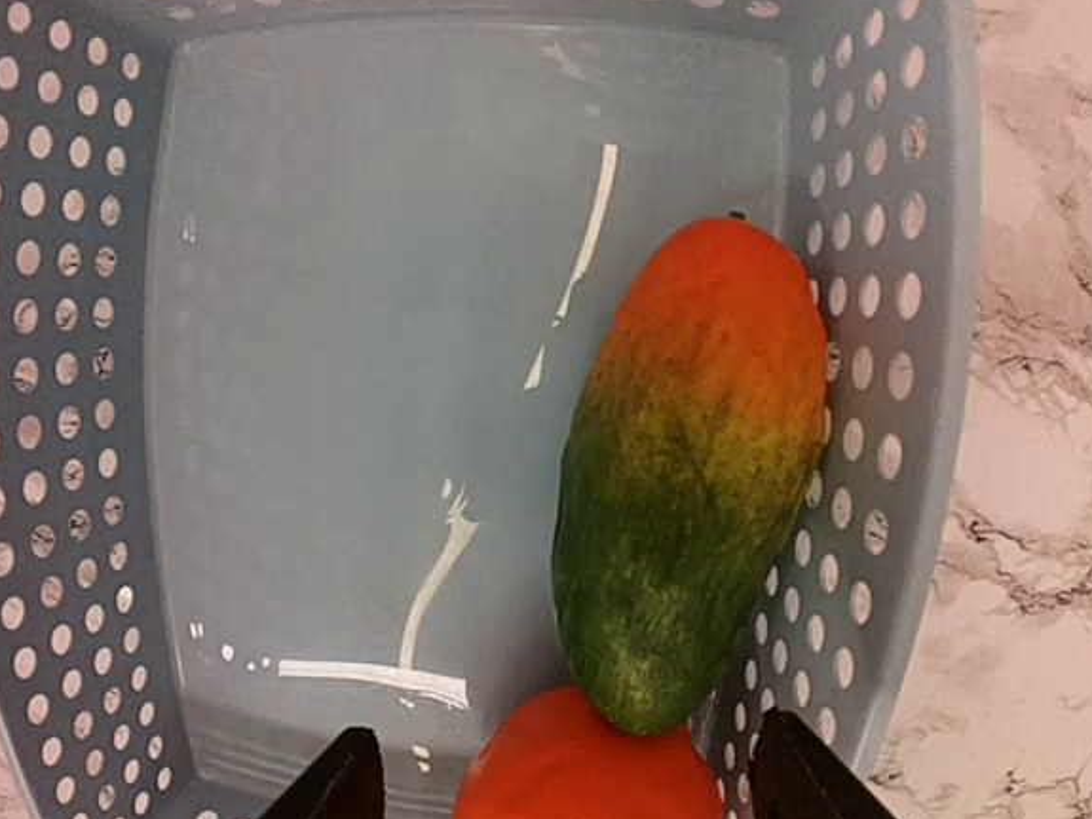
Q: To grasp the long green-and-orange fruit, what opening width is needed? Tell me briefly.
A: Around 5.4 cm, I'd say.
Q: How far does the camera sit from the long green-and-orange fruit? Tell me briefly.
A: 12.3 cm or so.
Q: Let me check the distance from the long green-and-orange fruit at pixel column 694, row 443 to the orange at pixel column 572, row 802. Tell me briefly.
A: Roughly 8.9 cm in a straight line.
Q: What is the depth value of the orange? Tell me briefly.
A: Close to 13.7 cm.
